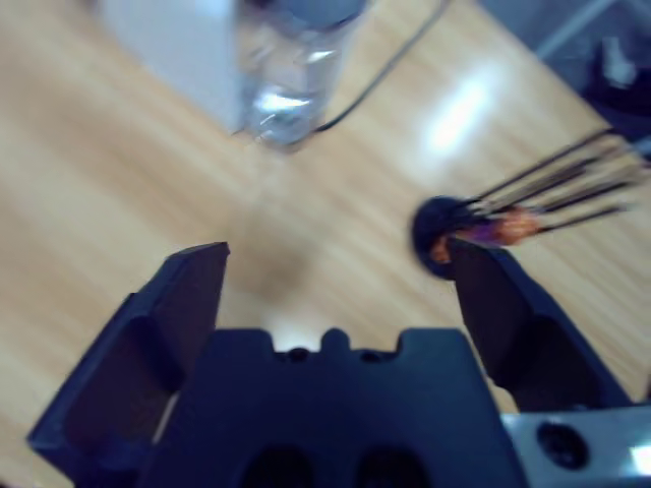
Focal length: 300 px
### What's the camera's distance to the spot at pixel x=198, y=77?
11.3 inches

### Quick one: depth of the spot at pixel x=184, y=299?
3.3 inches

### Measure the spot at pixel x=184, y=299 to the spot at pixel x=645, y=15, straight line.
88.2 inches

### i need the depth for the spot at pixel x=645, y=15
50.5 inches

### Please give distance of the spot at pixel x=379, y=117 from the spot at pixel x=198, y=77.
8.5 inches

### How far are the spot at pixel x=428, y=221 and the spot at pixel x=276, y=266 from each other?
7.7 inches

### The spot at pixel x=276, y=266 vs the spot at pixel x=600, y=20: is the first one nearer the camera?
Yep

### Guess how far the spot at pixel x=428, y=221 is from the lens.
14.8 inches

